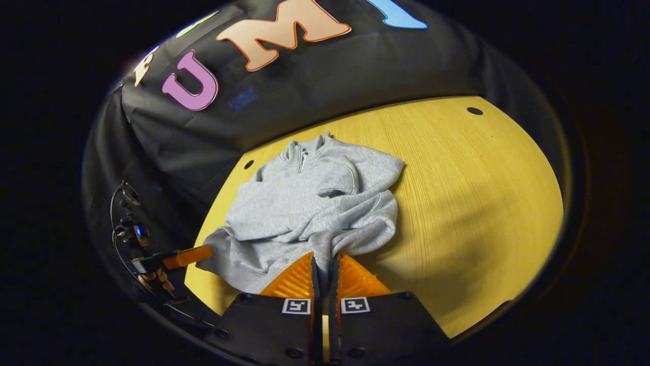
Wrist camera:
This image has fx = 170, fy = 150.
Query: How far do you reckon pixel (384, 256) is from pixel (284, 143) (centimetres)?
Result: 56.2
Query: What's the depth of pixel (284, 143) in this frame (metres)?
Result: 0.608
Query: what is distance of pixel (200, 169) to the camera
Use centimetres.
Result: 61.9
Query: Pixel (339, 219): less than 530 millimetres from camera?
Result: yes
